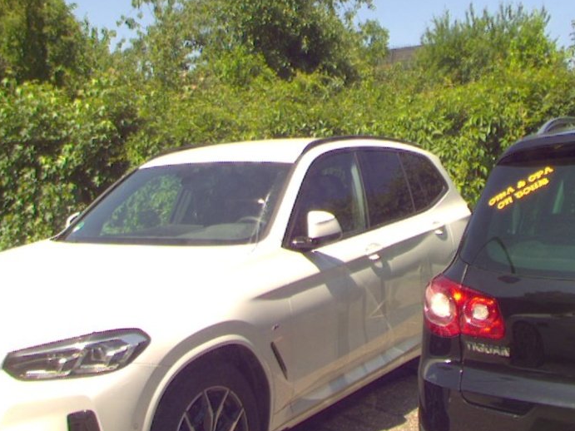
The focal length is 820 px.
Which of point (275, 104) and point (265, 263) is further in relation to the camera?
point (275, 104)

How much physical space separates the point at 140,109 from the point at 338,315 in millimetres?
7169

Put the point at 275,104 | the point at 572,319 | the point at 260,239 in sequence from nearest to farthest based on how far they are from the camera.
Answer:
the point at 572,319
the point at 260,239
the point at 275,104

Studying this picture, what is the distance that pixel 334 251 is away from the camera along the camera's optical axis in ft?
14.6

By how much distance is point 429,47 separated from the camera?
28.8 m

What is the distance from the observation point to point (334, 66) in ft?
52.7

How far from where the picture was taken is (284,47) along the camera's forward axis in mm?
15735

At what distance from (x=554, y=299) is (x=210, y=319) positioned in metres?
1.50

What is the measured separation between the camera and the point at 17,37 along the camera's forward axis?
53.4 ft

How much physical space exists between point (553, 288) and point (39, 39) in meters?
16.4

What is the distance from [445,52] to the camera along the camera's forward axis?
92.0 ft

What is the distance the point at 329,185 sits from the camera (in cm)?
487

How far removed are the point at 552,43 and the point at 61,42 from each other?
16.6 meters

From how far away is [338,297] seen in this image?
4344mm

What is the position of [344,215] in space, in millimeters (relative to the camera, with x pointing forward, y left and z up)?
(4760, -331, -3)

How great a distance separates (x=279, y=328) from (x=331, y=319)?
505 mm

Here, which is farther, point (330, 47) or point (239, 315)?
point (330, 47)

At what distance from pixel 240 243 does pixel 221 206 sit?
1.63 meters

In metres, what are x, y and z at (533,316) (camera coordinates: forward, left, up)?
(2.58, -0.78, -0.31)

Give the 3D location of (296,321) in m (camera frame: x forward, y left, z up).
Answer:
(4.00, -0.05, -0.50)

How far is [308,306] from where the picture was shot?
4084 millimetres

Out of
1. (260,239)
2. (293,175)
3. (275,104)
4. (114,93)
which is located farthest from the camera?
(114,93)

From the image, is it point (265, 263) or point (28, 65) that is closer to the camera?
point (265, 263)
